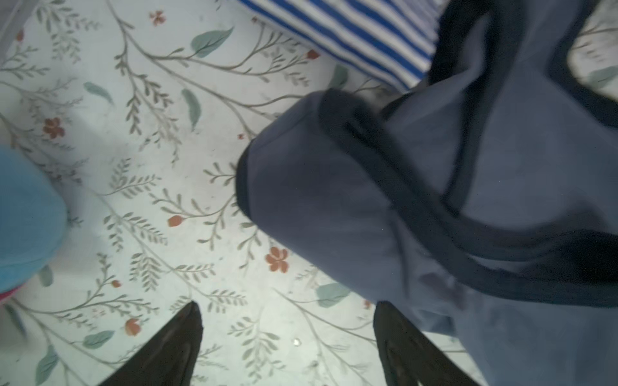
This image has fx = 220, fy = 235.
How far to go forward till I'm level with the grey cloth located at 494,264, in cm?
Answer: Roughly 5.7cm
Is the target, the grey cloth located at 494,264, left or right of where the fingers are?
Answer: Right
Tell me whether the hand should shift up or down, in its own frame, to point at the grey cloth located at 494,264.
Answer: Down
